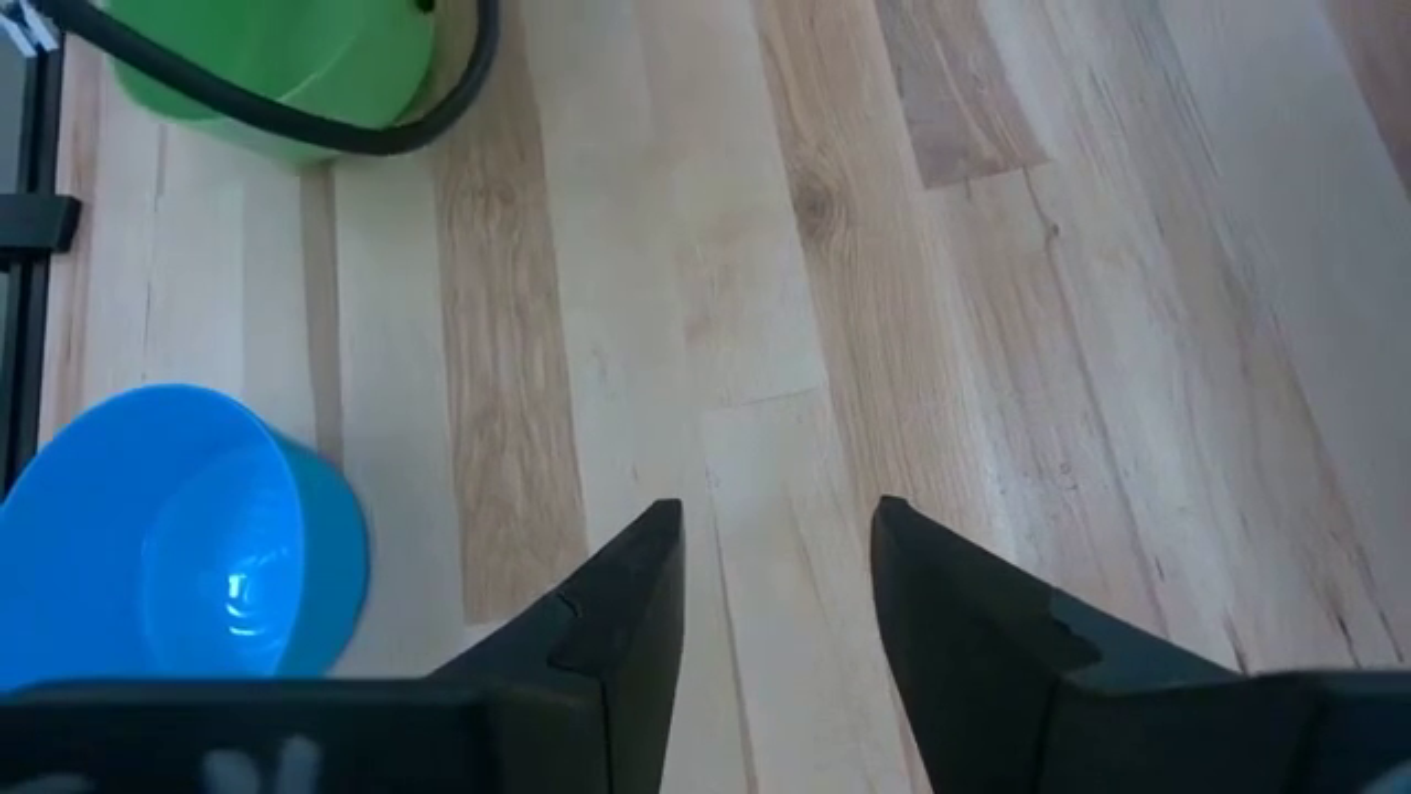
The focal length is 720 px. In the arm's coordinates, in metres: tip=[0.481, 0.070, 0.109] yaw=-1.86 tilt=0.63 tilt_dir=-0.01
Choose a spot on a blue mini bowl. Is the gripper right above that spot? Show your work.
Blue mini bowl: at (184, 532)
Where the gripper would land: (822, 551)
Offset right in the picture ≈ -0.232 m
Offset up in the picture ≈ 0.008 m
Picture right, in the arm's axes = (cos(yaw), sin(yaw)) = (cos(-1.86), sin(-1.86)) = (-0.285, -0.958)
Picture up, in the arm's axes = (-sin(yaw), cos(yaw)) = (0.958, -0.285)
Move = offset right × picture right + offset up × picture up = -0.232 × (-0.285, -0.958) + 0.008 × (0.958, -0.285) = (0.074, 0.220) m
Target = tip + move = (0.481, 0.070) + (0.074, 0.220) = (0.555, 0.290) m
Length of the move = √(0.074² + 0.220²) = 0.232 m
Lined up (within 0.02 m)? 0.232 ≥ 0.02, so no
